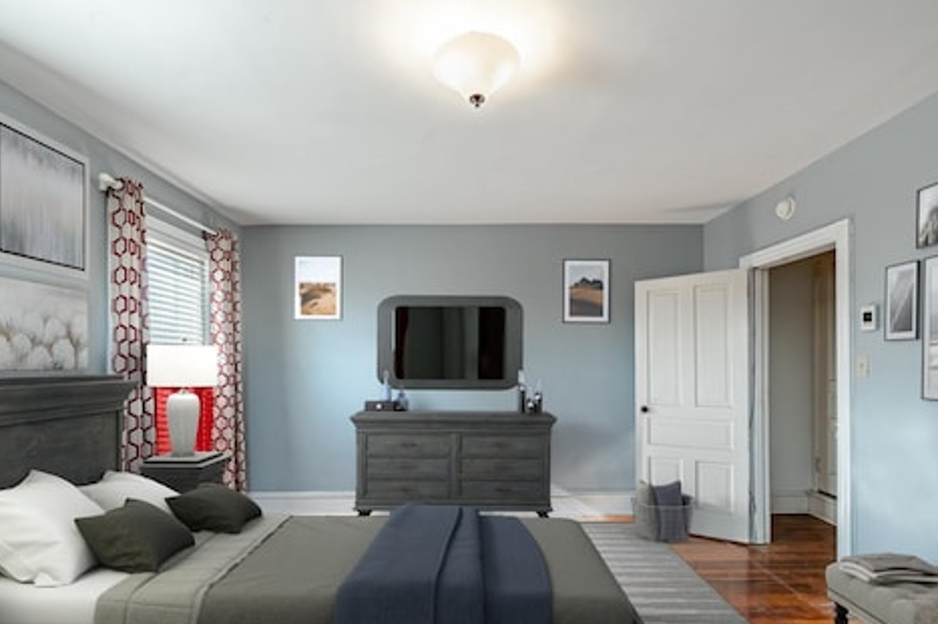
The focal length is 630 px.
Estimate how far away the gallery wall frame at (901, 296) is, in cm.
307.4
